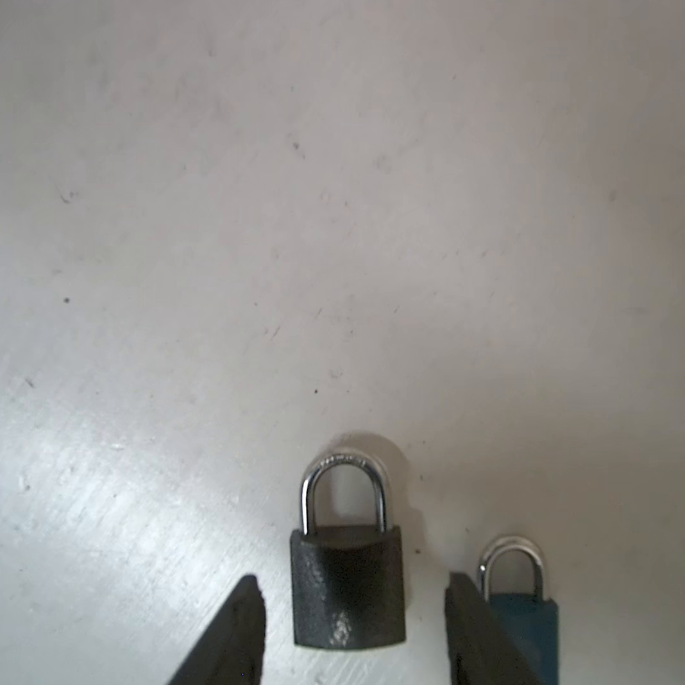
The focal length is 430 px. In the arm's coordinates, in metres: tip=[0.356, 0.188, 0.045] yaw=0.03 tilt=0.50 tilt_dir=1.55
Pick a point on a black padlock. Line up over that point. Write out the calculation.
Black padlock: at (348, 579)
Spot straight below the gripper: (349, 549)
Gap right in the image: about 0.000 m
Gap up in the image: about -0.008 m
Image right, in the arm's axes = (cos(yaw), sin(yaw)) = (cos(0.03), sin(0.03)) = (1.000, 0.030)
Image up, in the arm's axes = (-sin(yaw), cos(yaw)) = (-0.030, 1.000)
Move = gap right * image right + gap up * image up = 0.000 * (1.000, 0.030) + (-0.008) * (-0.030, 1.000) = (0.000, -0.008) m
Target = tip + move = (0.356, 0.188) + (0.000, -0.008) = (0.356, 0.180) m
Distance to move = sqrt(0.000^2 + (-0.008)^2) = 0.008 m
Lined up before moving (within 0.02 m)? 0.008 < 0.02, so yes
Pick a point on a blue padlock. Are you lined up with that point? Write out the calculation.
Blue padlock: at (528, 622)
Spot straight below the gripper: (349, 549)
Gap right in the image: about 0.050 m
Gap up in the image: about -0.021 m
Image right, in the arm's axes = (cos(yaw), sin(yaw)) = (cos(0.03), sin(0.03)) = (1.000, 0.030)
Image up, in the arm's axes = (-sin(yaw), cos(yaw)) = (-0.030, 1.000)
Move = gap right * image right + gap up * image up = 0.050 * (1.000, 0.030) + (-0.021) * (-0.030, 1.000) = (0.051, -0.019) m
Target = tip + move = (0.356, 0.188) + (0.051, -0.019) = (0.407, 0.169) m
Distance to move = sqrt(0.051^2 + (-0.019)^2) = 0.054 m
Lined up (within 0.02 m)? 0.054 >= 0.02, so no
